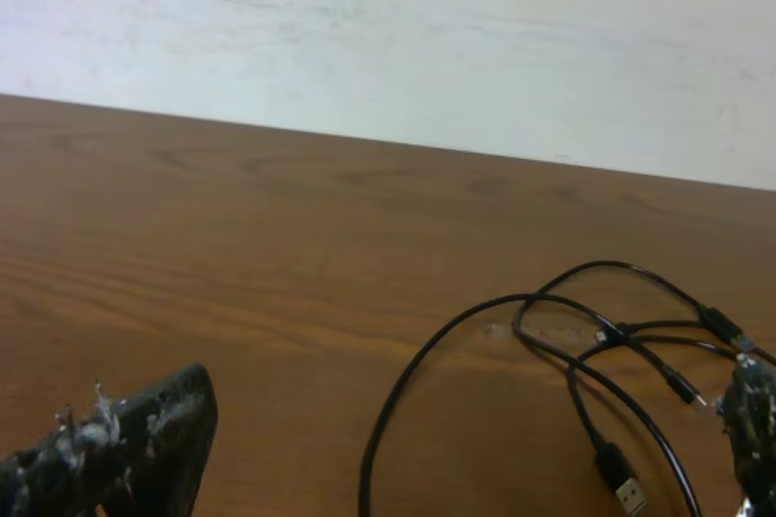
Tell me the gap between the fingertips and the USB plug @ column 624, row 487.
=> 20 centimeters
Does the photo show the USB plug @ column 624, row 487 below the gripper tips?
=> yes
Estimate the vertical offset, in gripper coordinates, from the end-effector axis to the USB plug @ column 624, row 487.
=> 15 centimeters down
